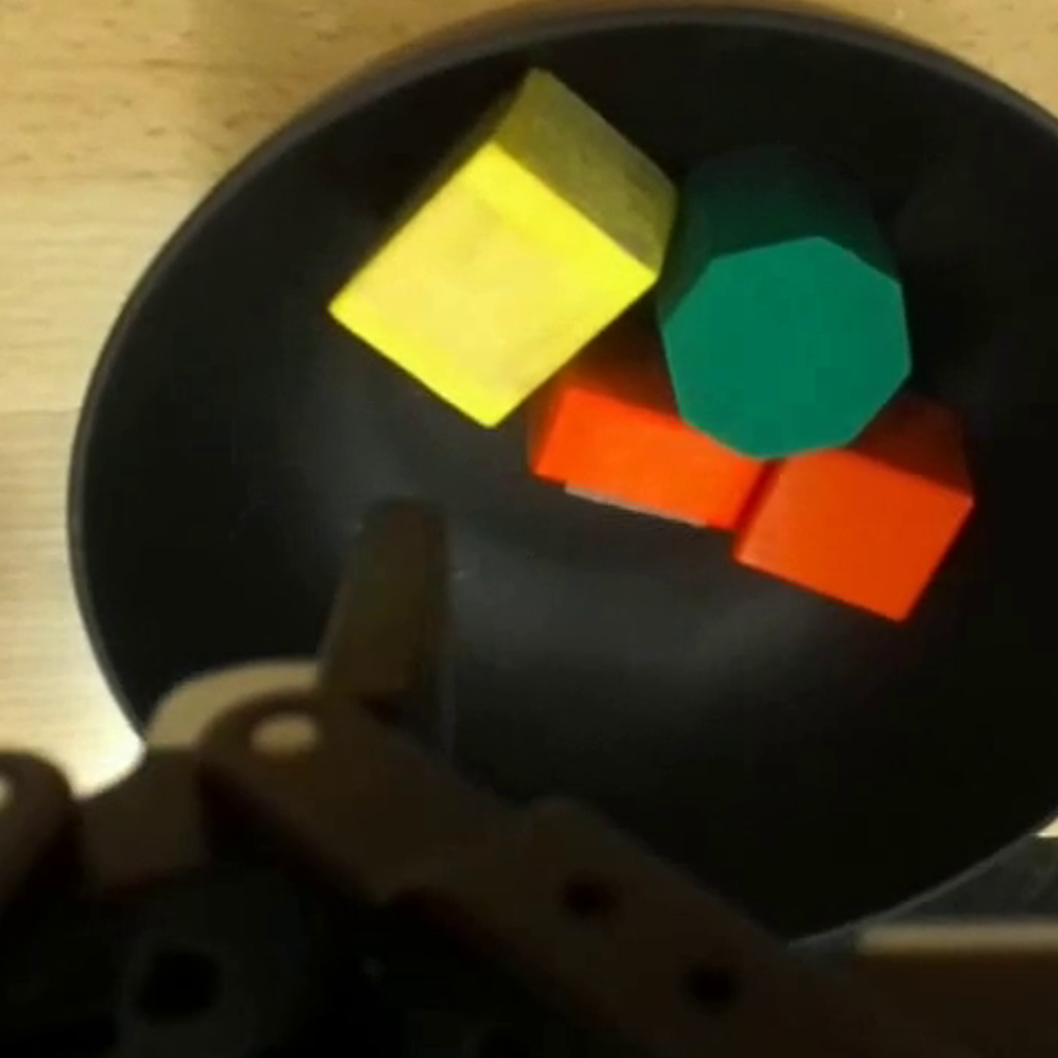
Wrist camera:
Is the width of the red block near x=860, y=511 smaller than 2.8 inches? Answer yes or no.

yes

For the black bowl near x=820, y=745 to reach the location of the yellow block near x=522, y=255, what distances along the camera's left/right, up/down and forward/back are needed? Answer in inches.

left: 2 inches, up: 3 inches and back: 2 inches

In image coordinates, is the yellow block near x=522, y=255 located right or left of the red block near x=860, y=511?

left

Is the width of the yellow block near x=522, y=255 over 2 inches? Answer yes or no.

no

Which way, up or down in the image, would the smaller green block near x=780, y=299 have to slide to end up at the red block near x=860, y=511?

down

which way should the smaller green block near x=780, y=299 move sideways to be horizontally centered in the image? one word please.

left

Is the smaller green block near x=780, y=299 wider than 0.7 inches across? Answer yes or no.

yes

